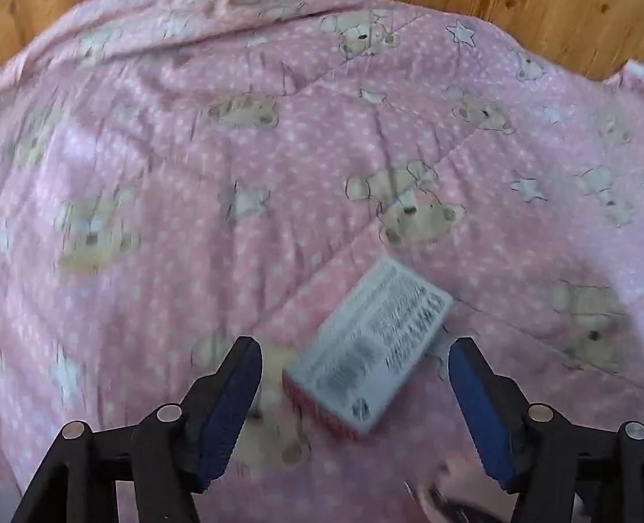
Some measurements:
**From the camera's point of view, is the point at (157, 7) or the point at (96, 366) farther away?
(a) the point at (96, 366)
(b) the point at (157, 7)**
(b) the point at (157, 7)

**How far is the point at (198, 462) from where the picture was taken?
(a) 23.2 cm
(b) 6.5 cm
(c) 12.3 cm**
(b) 6.5 cm

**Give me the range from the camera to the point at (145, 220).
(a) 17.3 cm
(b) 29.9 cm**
(a) 17.3 cm

